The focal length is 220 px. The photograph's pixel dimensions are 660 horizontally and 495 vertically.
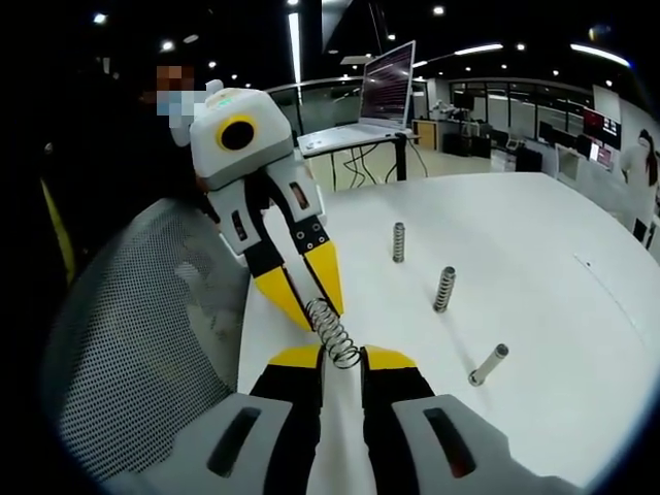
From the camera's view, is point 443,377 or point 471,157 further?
point 471,157

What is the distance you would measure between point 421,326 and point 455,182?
508 millimetres

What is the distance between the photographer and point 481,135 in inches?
144.03

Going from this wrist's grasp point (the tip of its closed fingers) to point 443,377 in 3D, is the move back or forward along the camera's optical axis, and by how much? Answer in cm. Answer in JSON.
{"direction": "forward", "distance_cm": 3.5}

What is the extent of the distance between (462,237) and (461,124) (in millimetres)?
4973

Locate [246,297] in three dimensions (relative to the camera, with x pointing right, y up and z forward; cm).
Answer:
(-13.8, -7.0, 30.4)

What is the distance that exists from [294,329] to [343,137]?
0.453 metres

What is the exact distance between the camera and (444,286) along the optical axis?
0.200 m

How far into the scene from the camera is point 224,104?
99 millimetres

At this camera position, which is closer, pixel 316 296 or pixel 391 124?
pixel 316 296

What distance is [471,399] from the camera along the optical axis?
0.438 ft

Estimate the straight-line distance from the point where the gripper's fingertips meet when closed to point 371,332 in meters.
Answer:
0.101

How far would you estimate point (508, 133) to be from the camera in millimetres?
3291

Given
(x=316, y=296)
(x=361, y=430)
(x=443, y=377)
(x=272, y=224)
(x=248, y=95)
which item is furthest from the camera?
(x=272, y=224)

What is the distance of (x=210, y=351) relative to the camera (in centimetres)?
20.3

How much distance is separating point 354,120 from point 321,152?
5.544 metres

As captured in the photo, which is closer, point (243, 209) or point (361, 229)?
point (243, 209)

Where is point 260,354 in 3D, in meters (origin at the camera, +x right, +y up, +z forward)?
(-0.085, -0.112, 0.209)

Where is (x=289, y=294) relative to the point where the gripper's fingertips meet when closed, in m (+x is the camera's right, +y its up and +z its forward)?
(-0.035, 0.035, 0.009)

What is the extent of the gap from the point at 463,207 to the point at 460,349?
34.1 centimetres

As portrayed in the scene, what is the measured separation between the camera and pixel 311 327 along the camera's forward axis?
13.4 cm

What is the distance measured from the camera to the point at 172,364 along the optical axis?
0.147m

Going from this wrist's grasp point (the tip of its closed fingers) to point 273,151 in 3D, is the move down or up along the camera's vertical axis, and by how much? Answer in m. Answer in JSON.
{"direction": "up", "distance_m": 0.137}

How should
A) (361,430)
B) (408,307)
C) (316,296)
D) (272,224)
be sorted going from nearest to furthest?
(361,430), (408,307), (316,296), (272,224)

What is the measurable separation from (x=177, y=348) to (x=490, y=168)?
14.777ft

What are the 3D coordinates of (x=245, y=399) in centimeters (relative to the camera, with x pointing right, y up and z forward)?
(-3.0, -4.9, 5.5)

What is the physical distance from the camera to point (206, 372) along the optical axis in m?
0.180
